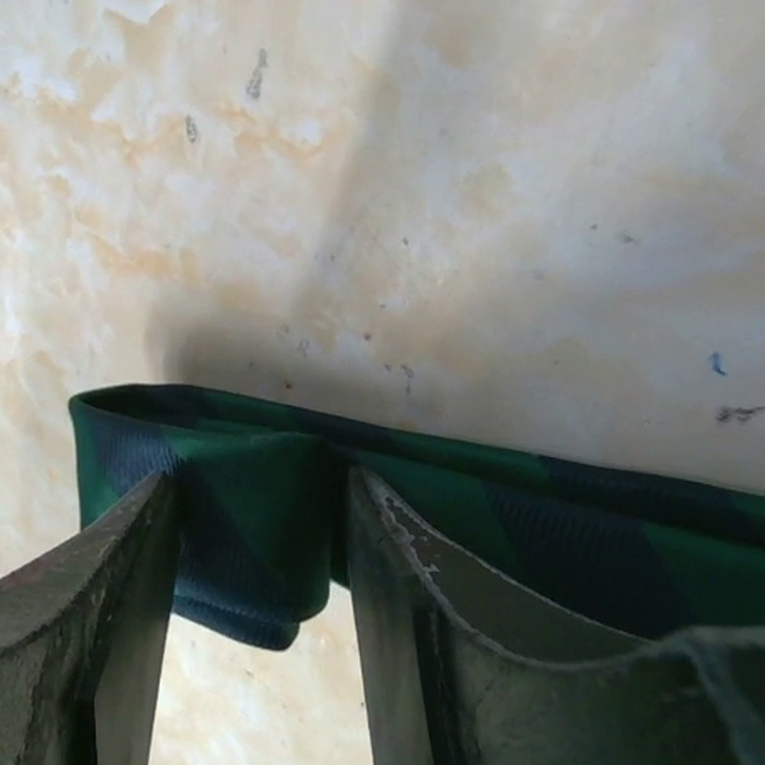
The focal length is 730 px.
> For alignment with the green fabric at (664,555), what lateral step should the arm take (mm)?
About 61 millimeters to the right, I think.
